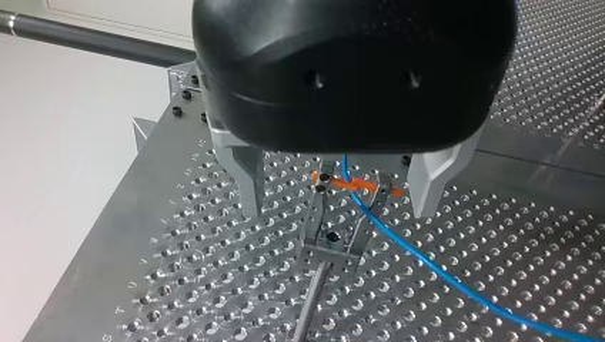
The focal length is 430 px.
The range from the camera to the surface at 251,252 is 34.6 cm.
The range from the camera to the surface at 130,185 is 37.3 cm.
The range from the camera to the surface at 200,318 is 30.3 cm.
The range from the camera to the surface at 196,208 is 36.9 cm.
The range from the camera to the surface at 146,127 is 44.7 cm.
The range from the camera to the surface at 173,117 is 44.3 cm.
